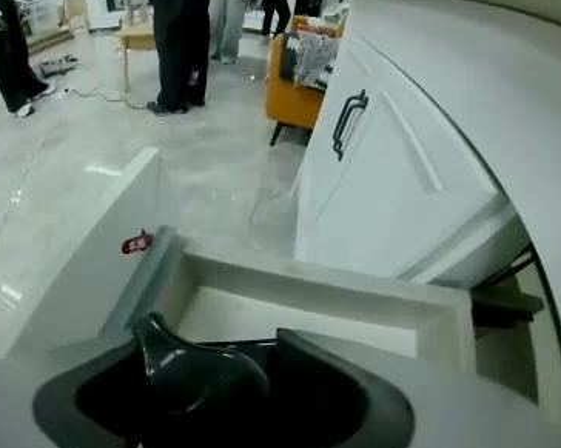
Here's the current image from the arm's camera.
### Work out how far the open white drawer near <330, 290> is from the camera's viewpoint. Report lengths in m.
About 0.165 metres.

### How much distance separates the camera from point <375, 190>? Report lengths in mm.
Depth: 278 millimetres.

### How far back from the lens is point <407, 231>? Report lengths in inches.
It's roughly 8.0 inches from the lens.

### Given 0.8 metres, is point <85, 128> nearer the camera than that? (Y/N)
N

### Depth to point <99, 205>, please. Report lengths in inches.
I'd estimate 4.0 inches.

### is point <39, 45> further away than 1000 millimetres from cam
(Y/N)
Y

